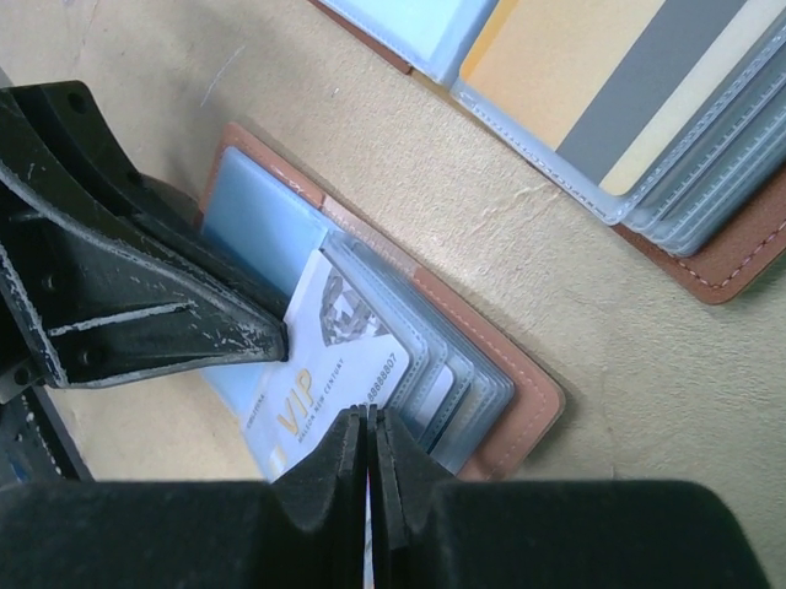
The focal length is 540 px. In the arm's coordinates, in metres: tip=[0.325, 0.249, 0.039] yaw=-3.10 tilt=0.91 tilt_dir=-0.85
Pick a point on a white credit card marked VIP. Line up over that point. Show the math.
White credit card marked VIP: pixel (337, 356)
Spot straight below the gripper: (381, 391)
Error right in the picture ≈ -0.019 m
Error up in the picture ≈ 0.007 m
Picture right, in the arm's axes = (cos(yaw), sin(yaw)) = (cos(-3.10), sin(-3.10)) = (-0.999, -0.042)
Picture up, in the arm's axes = (-sin(yaw), cos(yaw)) = (0.042, -0.999)
Move = error right * picture right + error up * picture up = -0.019 * (-0.999, -0.042) + 0.007 * (0.042, -0.999) = (0.019, -0.006) m
New position = tip + move = (0.325, 0.249) + (0.019, -0.006) = (0.344, 0.243) m
Length of the move = sqrt(0.019^2 + (-0.006)^2) = 0.01992 m
Already lined up (within 0.02 m)? 0.01992 < 0.02, so yes
